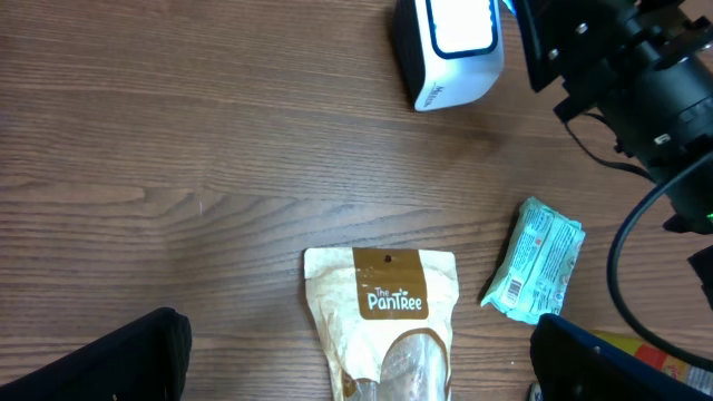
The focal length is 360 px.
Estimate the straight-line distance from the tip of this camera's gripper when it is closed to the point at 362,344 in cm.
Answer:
21.3

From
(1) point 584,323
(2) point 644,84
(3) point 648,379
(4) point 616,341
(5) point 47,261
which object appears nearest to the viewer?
(3) point 648,379

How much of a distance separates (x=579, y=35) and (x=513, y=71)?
0.729 ft

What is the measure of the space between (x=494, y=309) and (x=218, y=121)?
1.084ft

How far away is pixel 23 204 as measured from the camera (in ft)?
0.954

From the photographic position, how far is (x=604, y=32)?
0.695ft

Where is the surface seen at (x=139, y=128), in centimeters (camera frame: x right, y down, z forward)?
(-19.6, -6.5, 32.2)

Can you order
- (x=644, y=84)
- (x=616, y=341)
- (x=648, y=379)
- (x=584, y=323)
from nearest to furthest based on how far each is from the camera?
(x=648, y=379) < (x=644, y=84) < (x=616, y=341) < (x=584, y=323)

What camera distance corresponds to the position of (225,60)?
0.353m

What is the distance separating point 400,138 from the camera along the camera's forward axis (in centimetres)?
38.1

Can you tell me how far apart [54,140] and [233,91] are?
0.155 meters

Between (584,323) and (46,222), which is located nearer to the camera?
(46,222)

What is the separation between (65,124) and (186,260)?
0.515 ft

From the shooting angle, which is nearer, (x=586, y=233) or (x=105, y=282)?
(x=105, y=282)

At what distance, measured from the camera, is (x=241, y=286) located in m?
0.319

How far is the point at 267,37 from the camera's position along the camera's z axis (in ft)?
1.205

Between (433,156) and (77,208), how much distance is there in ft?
1.089

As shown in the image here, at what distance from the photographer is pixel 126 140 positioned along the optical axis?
31.8cm

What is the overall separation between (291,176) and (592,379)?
30.2cm

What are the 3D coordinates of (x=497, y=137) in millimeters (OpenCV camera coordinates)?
(159, -73, 411)

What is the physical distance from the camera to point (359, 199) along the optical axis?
35.9 centimetres

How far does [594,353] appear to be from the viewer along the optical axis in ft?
0.236

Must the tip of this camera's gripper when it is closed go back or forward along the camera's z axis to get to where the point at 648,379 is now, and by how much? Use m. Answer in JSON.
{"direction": "back", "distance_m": 0.034}

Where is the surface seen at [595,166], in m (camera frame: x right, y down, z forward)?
(0.289, -0.043, 0.437)

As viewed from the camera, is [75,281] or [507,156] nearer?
[75,281]

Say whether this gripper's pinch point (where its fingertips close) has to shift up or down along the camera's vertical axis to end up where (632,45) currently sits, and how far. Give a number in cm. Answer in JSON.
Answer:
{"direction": "up", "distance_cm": 12.6}

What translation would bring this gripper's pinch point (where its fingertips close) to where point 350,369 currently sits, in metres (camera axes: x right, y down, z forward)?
(-0.005, 0.097, 0.186)
